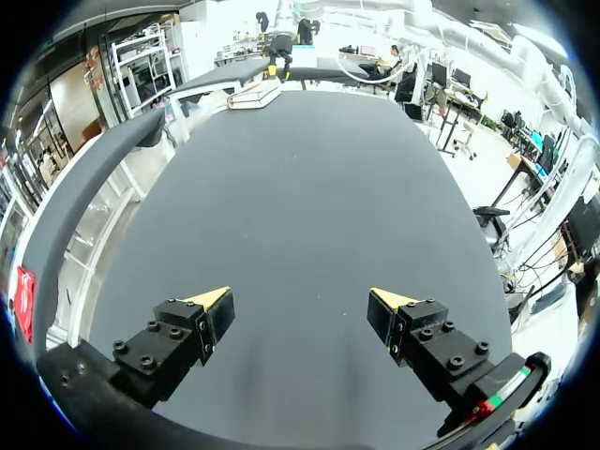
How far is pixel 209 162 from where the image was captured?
398 millimetres

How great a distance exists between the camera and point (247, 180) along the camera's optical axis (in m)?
0.35

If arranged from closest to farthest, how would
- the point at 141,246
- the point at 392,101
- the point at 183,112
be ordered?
1. the point at 141,246
2. the point at 392,101
3. the point at 183,112

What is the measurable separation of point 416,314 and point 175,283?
0.914ft

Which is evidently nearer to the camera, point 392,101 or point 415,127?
point 415,127

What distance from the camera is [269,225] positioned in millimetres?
288

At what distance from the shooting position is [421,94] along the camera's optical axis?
4.491 ft

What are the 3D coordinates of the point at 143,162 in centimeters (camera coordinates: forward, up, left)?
(188.2, 78.0, 200.2)

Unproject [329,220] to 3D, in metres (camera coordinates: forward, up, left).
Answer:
(0.292, 0.004, -0.044)

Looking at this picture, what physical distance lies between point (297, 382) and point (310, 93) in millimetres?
895

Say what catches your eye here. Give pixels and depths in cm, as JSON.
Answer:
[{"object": "distant bag", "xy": [254, 95], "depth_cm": 55.6}]

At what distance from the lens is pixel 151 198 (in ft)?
1.10

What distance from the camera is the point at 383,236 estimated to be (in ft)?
0.89

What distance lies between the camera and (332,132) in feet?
1.52

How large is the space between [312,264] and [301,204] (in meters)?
0.10

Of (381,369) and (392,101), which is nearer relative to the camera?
(381,369)

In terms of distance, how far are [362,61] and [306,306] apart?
565.4cm

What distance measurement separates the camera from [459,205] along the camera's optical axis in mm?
310
